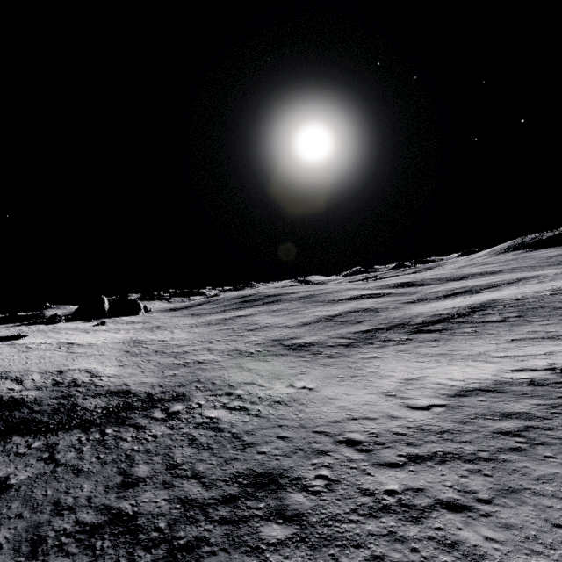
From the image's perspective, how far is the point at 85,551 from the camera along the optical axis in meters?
9.88

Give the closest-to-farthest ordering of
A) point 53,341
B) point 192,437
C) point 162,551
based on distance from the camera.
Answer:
point 162,551 < point 192,437 < point 53,341

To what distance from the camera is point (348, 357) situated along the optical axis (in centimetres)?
2634

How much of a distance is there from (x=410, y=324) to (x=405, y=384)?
17420 mm

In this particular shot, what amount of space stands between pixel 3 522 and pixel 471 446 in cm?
1962

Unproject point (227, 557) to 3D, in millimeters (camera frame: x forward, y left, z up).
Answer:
(8664, 1638, -8515)

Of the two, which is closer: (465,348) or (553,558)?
(553,558)

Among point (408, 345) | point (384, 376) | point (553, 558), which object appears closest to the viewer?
point (553, 558)

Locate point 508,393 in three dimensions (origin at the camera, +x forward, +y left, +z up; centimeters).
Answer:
(1509, -1224, -606)

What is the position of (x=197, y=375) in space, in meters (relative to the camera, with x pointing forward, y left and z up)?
(26.31, 7.85, -8.84)

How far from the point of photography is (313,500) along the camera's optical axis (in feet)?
33.4

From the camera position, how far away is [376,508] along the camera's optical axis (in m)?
9.34

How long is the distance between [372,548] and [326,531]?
1.47 metres

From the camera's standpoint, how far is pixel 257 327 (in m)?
49.0

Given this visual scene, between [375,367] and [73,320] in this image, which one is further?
[73,320]

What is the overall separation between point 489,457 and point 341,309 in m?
43.0

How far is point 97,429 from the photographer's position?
18375mm

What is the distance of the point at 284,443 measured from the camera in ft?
45.9

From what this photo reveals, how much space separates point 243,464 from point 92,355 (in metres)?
31.5

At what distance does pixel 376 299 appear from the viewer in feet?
199

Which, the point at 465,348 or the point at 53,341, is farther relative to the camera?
the point at 53,341

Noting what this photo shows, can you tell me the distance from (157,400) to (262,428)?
406 inches

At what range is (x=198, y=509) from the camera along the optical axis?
1080 cm
